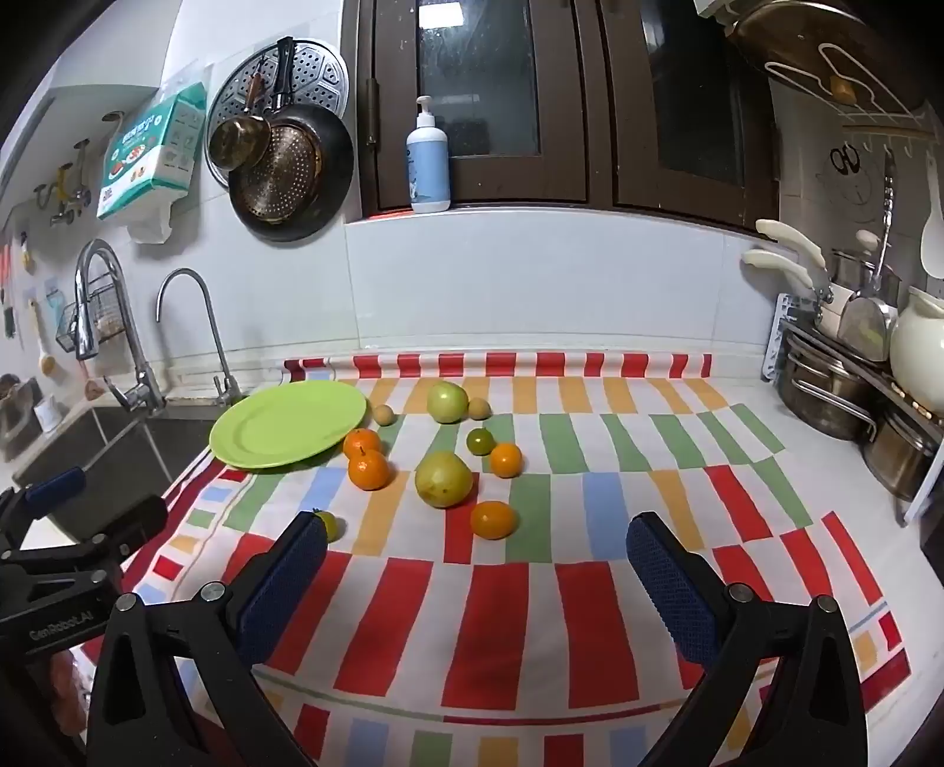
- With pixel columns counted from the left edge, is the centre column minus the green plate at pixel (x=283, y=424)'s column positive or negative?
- positive
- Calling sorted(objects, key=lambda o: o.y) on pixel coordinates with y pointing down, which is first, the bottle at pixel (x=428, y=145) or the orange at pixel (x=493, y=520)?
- the bottle
